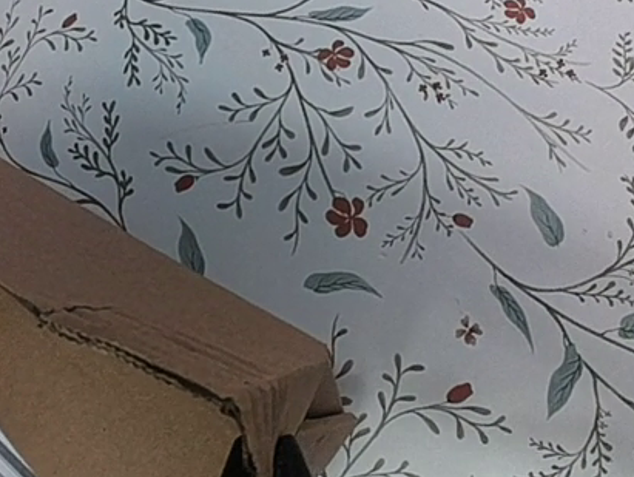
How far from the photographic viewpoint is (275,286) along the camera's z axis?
226 millimetres

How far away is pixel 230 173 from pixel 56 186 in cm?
10.2

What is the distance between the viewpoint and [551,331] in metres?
0.200

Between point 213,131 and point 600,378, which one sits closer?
point 600,378

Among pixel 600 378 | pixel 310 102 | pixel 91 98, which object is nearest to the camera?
pixel 600 378

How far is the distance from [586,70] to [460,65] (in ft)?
0.192

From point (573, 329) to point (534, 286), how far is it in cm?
2.5

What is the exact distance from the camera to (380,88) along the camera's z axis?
0.223 m

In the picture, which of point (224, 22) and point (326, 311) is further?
point (224, 22)

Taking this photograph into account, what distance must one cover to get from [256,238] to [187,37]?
4.32 inches

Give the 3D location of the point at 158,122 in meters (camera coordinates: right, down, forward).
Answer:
(-0.078, -0.057, 0.245)

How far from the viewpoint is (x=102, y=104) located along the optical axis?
0.833 ft

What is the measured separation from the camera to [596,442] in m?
0.191

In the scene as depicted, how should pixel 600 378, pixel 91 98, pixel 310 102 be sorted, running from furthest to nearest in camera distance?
pixel 91 98
pixel 310 102
pixel 600 378

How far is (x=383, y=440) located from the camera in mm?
210

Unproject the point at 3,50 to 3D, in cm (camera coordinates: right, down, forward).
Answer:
(-19.8, -11.7, 27.6)

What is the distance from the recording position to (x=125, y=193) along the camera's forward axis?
0.246 m

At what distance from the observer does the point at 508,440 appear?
19.9 cm

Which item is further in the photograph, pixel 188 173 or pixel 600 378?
pixel 188 173

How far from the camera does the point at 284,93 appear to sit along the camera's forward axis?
0.233 m

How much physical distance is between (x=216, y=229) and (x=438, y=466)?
14.3 centimetres

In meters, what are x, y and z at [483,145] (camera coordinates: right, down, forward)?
(0.071, -0.038, 0.212)

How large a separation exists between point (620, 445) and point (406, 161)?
0.155 meters
